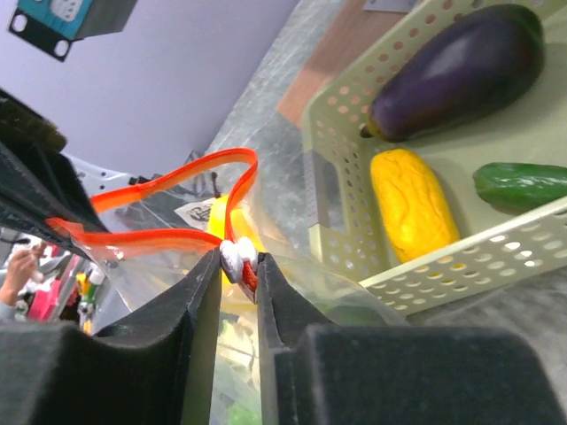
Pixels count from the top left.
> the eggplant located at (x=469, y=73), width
6.9 centimetres.
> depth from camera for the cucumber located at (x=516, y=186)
23.8 centimetres.
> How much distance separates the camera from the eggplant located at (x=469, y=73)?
26.6 centimetres.
